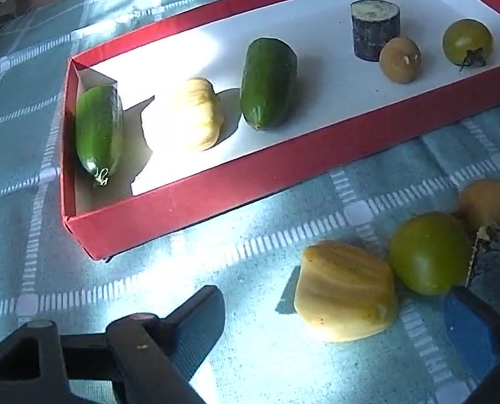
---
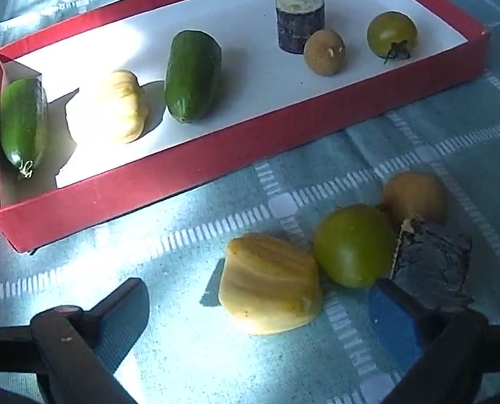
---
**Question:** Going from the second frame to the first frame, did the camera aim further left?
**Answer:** yes

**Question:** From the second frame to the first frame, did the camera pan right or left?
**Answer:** left

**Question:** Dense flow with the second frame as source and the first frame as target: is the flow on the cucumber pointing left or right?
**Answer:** right

